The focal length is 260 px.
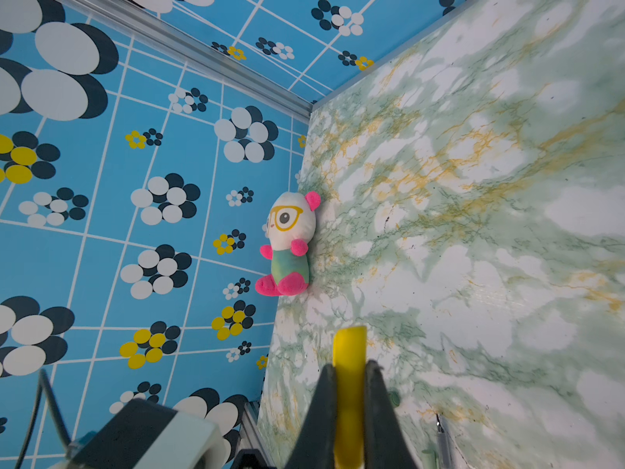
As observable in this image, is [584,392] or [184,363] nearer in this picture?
[584,392]

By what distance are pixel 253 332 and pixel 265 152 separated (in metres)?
0.429

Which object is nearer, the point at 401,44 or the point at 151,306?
the point at 401,44

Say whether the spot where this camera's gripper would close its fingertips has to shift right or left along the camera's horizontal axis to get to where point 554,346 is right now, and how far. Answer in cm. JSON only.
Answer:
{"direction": "right", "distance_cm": 17.5}

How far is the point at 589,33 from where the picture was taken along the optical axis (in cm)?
18.6

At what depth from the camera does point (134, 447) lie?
116 millimetres

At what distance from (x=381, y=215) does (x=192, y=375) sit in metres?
0.551

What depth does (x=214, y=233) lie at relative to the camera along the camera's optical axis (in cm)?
63.2

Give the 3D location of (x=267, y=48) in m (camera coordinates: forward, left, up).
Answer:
(0.529, 0.085, 0.349)

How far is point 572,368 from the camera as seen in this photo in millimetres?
170

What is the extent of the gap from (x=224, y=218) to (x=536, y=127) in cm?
59.2

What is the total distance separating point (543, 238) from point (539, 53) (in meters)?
0.167

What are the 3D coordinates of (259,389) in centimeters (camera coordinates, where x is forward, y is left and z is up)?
(70.8, 13.1, -37.5)

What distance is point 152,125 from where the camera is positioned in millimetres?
566

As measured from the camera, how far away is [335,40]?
46.0cm

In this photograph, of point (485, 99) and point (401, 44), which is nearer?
point (485, 99)

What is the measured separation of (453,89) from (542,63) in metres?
0.092

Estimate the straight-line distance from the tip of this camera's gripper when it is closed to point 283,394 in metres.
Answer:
0.510

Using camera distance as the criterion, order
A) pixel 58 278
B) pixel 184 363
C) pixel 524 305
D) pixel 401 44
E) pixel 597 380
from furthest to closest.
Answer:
pixel 184 363, pixel 58 278, pixel 401 44, pixel 524 305, pixel 597 380

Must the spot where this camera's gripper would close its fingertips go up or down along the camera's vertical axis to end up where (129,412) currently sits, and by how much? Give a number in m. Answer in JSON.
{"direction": "down", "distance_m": 0.025}

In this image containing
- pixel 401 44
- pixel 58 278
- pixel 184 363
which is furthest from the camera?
pixel 184 363

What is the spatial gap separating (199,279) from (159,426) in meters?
0.533

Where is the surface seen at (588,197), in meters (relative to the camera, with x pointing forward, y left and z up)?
(0.174, -0.212, 0.026)

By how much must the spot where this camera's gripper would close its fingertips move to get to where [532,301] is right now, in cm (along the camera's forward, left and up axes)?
(10.2, -17.1, -0.4)

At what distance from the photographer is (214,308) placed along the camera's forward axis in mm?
643

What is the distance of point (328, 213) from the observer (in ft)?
1.623

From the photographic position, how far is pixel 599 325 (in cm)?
16.0
